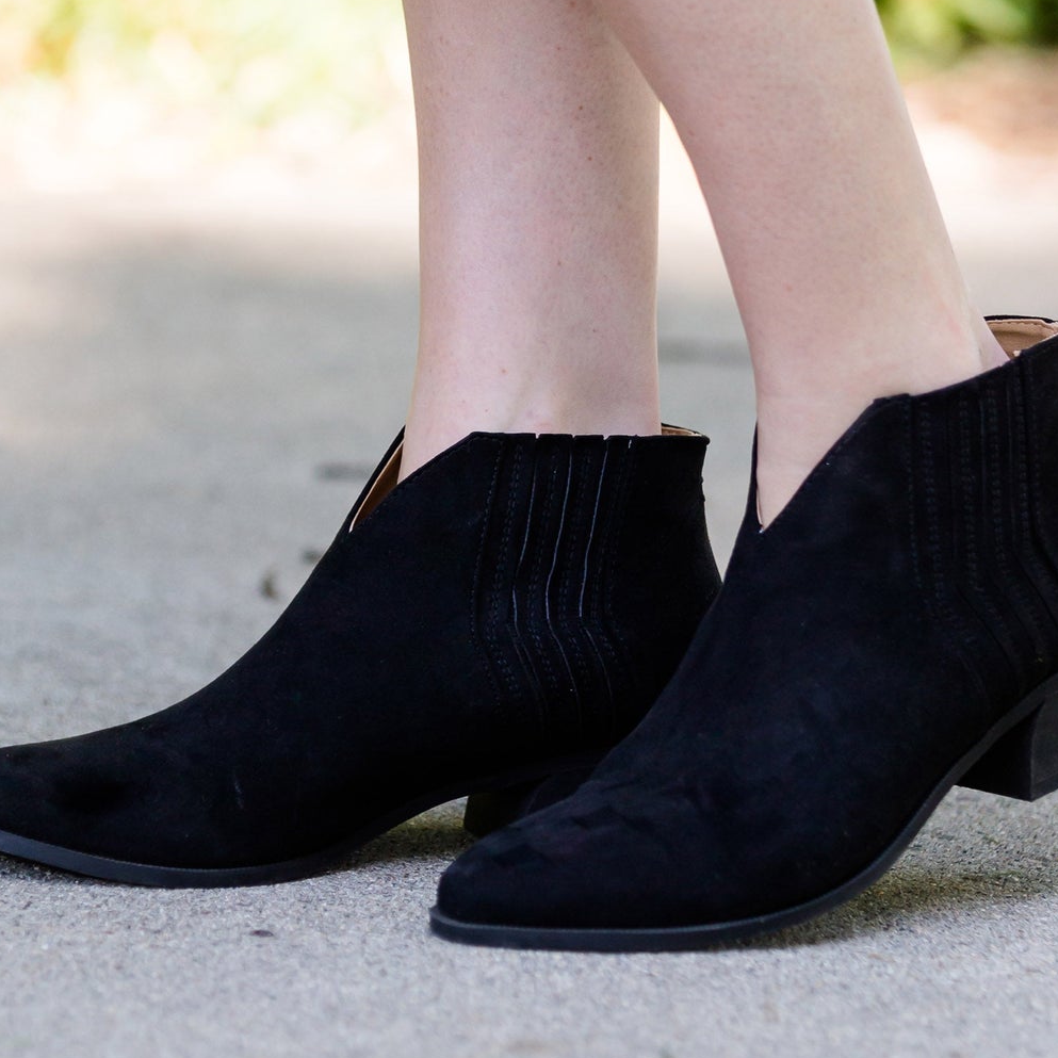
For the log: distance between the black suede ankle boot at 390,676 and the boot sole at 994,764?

20.3 centimetres.

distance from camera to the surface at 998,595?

111.5 centimetres.

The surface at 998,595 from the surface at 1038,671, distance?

2.9 centimetres.

